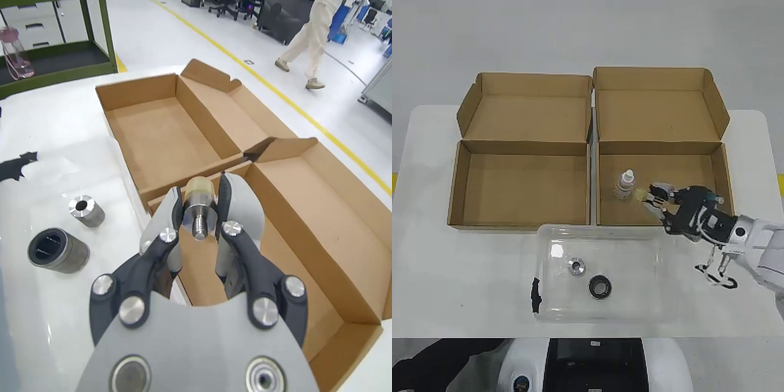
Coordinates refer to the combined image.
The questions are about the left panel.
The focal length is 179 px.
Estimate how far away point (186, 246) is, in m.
0.310
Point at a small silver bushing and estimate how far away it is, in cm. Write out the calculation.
Location: (85, 211)
Edge pixels: (74, 198), (98, 226)
Span in the image = √((98 − 74)² + (226 − 198)²) = 37 px
Real span ≈ 6.1 cm
Depth = focal length × real span ÷ span in the image = 179 × 6.1 ÷ 37 = 29.5 cm
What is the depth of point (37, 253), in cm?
22.3
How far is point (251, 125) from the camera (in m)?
0.507
